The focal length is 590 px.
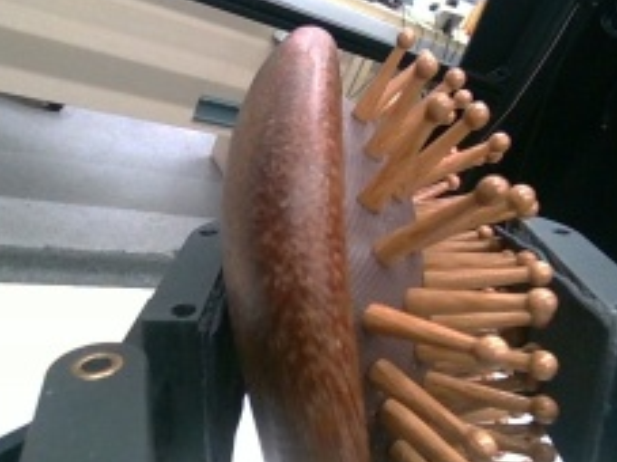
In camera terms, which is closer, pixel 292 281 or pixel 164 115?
pixel 292 281

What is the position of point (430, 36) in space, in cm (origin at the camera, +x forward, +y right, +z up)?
(149.8, 31.2, 49.7)

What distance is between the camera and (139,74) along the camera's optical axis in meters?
1.287

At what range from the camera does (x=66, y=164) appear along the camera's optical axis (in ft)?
5.445

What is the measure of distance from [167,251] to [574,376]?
4.848ft

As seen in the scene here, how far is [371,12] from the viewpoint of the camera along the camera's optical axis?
1377 mm

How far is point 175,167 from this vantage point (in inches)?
75.01

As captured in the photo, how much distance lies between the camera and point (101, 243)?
1.428 m

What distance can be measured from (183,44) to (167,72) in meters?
0.073

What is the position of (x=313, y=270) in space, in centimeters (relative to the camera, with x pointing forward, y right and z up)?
(7.0, 0.1, -0.5)

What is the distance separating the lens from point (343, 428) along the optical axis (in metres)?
0.070

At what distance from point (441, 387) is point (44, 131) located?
1.886 m

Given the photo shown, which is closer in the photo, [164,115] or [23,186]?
[164,115]

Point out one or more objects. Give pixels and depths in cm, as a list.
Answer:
- wooden hairbrush [311, 311]: 6.9 cm

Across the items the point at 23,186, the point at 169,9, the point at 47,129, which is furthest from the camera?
the point at 47,129

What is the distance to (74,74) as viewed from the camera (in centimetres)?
123.5

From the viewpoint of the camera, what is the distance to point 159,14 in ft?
3.991

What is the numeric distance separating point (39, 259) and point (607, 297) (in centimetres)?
136.6
